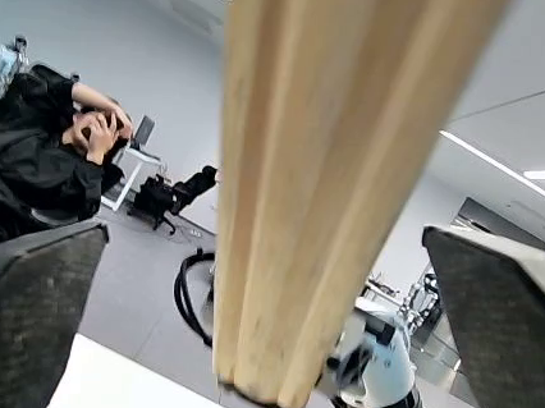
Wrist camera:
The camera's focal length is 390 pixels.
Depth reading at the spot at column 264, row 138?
3.5 inches
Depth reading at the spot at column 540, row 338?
2.3 inches
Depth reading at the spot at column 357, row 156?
3.5 inches
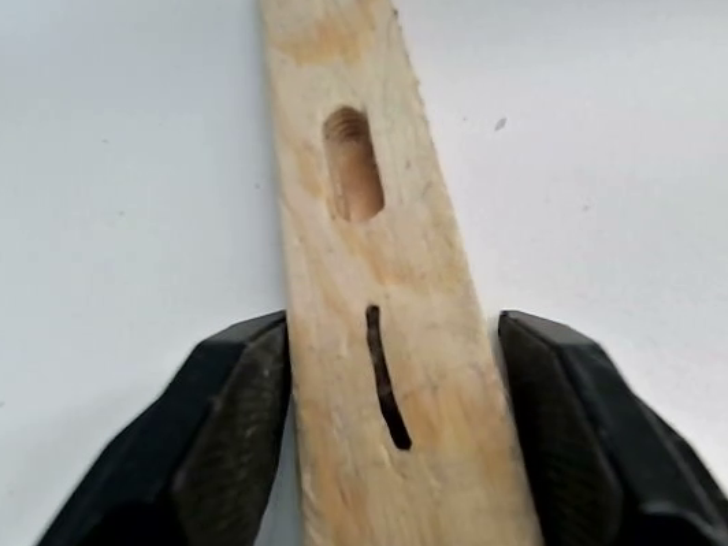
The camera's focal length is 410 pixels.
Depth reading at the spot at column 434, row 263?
3.2 inches
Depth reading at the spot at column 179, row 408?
2.4 inches
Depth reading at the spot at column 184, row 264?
4.4 inches
